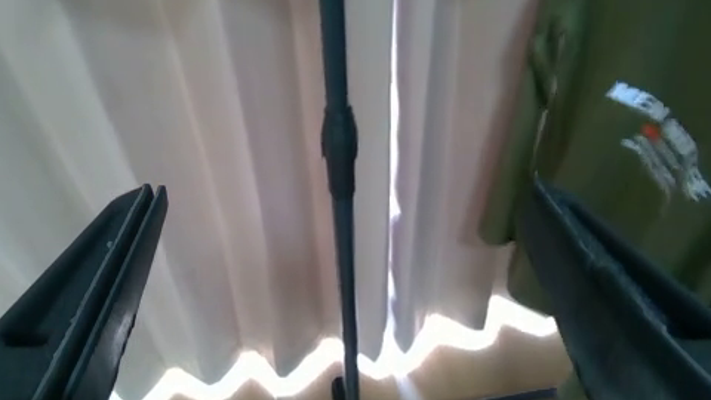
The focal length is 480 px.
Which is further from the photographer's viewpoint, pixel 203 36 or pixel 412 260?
pixel 412 260

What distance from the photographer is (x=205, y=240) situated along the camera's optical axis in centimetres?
75.4

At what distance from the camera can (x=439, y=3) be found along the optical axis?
1.894ft

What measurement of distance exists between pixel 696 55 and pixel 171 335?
87.5cm

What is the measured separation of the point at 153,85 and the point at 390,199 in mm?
379

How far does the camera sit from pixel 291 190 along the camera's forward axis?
726mm

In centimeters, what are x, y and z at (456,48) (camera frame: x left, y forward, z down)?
(-12.5, 63.0, -19.1)

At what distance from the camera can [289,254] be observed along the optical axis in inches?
31.91

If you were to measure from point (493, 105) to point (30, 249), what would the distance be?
0.719 m

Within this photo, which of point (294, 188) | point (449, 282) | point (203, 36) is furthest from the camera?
point (449, 282)

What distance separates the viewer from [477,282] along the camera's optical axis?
98.1cm

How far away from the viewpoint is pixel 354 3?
1.836ft

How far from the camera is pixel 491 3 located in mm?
608

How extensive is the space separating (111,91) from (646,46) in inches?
21.80

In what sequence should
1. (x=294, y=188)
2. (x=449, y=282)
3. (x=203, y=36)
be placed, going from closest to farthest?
(x=203, y=36) < (x=294, y=188) < (x=449, y=282)

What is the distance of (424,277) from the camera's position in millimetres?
915

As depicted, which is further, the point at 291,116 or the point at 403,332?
the point at 403,332

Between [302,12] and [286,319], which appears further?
[286,319]

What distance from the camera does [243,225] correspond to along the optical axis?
73.8cm

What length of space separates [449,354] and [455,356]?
0.013 m

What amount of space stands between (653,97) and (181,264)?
0.667 meters

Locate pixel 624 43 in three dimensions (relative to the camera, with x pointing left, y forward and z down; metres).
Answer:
(-0.234, 0.452, -0.137)

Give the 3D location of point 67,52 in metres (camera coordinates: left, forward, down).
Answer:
(0.328, 0.518, -0.168)
